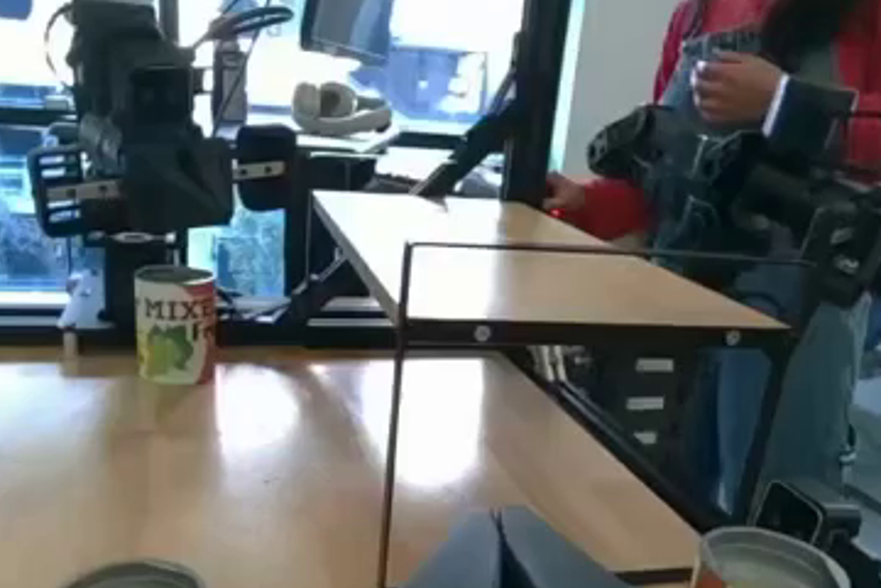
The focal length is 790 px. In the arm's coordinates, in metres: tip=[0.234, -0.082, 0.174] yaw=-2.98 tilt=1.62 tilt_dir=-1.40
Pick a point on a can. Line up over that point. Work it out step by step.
Can: pixel (769, 586)
Where the gripper would land: below the image
Offset right in the image ≈ 0.159 m
Offset up in the image ≈ 0.214 m
Image right, in the arm's axes = (cos(yaw), sin(yaw)) = (cos(-2.98), sin(-2.98)) = (-0.987, -0.161)
Image up, in the arm's axes = (-sin(yaw), cos(yaw)) = (0.161, -0.987)
Move = offset right × image right + offset up × image up = 0.159 × (-0.987, -0.161) + 0.214 × (0.161, -0.987) = (-0.122, -0.237) m
Goal = tip + move = (0.234, -0.082) + (-0.122, -0.237) = (0.112, -0.319) m
Length of the move = √((-0.122)² + (-0.237)²) = 0.267 m
Lined up before the move (within 0.02 m)? 0.267 ≥ 0.02, so no
